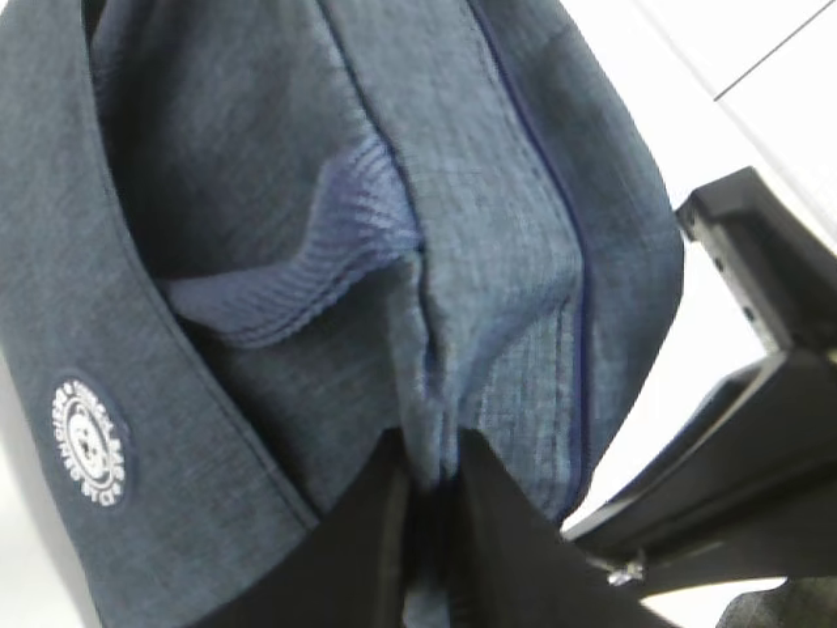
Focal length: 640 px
Does the fabric at (x=268, y=297) have to move farther from or closer to the camera to get to the white round logo? Answer: farther
Which way must the fabric at (x=268, y=297) move to reach the white round logo, left or right? Answer: left
Considering only the image's vertical axis, to reach the fabric at (x=268, y=297), which way does the white round logo need to move? Answer: up
